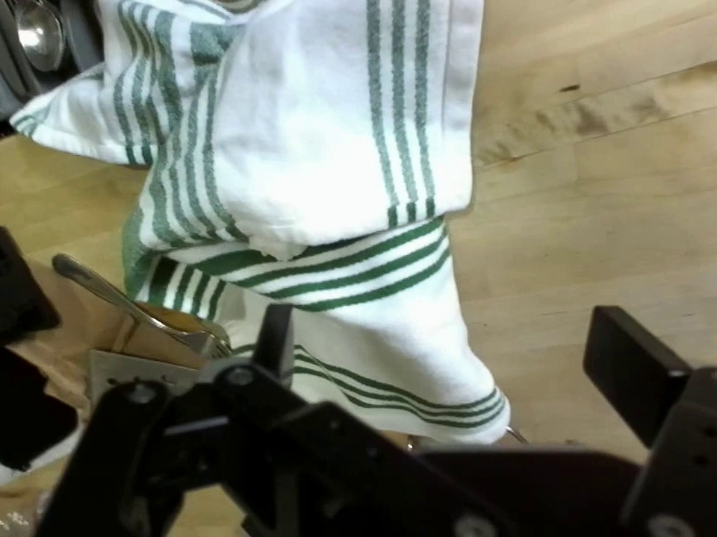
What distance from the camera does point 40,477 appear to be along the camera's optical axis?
64.2cm

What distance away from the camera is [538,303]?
0.365m

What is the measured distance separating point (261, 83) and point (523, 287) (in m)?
0.207

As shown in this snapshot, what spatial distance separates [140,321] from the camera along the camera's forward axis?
0.465 metres

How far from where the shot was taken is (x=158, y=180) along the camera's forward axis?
1.134 ft

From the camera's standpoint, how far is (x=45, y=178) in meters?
0.411

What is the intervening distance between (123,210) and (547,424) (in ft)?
1.186

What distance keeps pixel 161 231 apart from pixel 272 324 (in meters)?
0.230

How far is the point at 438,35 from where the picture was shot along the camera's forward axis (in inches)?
11.95

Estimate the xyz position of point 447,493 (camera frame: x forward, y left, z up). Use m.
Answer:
(0.075, -0.012, -0.031)

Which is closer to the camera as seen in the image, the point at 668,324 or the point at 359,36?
the point at 359,36

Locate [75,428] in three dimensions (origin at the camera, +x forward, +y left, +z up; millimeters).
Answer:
(566, 299, -170)

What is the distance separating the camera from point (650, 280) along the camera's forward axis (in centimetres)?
34.5

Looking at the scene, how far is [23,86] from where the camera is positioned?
0.536 meters

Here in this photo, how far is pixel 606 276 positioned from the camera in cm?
34.9

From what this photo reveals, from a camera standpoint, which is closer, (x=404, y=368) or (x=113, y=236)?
(x=404, y=368)

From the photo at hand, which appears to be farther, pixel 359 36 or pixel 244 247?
pixel 244 247

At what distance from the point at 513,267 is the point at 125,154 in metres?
0.269

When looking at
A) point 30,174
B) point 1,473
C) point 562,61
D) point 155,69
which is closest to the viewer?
point 562,61

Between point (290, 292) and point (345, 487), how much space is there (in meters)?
0.292

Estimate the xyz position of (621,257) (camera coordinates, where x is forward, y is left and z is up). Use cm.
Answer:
(34.1, -16.0, 0.7)

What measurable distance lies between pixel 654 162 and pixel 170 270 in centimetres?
31.5

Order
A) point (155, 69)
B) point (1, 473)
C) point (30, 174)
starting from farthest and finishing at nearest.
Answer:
point (1, 473) > point (30, 174) > point (155, 69)
